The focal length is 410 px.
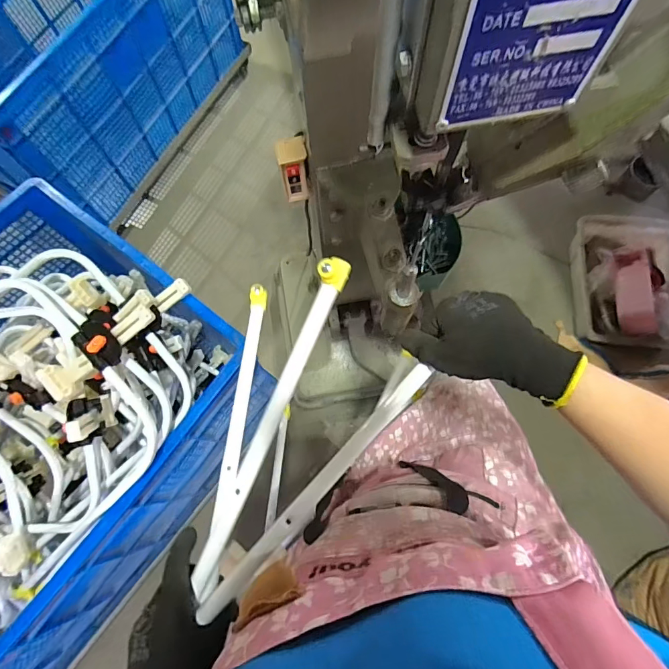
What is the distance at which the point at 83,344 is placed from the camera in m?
0.678

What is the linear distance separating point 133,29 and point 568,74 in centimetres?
153.5

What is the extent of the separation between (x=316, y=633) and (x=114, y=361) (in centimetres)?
61.7

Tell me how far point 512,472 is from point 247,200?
145.2cm

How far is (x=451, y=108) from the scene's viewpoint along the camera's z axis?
0.194m

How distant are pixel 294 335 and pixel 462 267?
803 mm

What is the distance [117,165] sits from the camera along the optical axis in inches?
57.41

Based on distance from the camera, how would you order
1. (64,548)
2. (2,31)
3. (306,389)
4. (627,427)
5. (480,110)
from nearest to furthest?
(480,110) < (627,427) < (64,548) < (306,389) < (2,31)

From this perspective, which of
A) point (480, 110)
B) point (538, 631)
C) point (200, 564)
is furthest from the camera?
point (200, 564)

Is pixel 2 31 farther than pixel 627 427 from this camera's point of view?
Yes

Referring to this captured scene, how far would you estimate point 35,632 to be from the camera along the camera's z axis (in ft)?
2.496

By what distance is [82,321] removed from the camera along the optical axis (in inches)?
29.67

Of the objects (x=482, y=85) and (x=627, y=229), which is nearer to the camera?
(x=482, y=85)

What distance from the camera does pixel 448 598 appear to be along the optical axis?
188 millimetres

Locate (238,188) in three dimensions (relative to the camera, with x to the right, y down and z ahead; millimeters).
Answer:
(-392, -595, 1691)

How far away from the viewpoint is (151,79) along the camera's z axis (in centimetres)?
141.6

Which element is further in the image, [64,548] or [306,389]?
[306,389]

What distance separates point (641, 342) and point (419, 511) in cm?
136.6

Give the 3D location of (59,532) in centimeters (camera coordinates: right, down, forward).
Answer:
(-52.3, 37.6, 78.7)

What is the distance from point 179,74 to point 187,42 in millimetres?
108

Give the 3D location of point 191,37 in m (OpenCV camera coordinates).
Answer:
(-0.514, -1.068, 1.489)

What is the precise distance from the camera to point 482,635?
0.566 feet

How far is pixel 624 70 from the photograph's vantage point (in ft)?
0.719
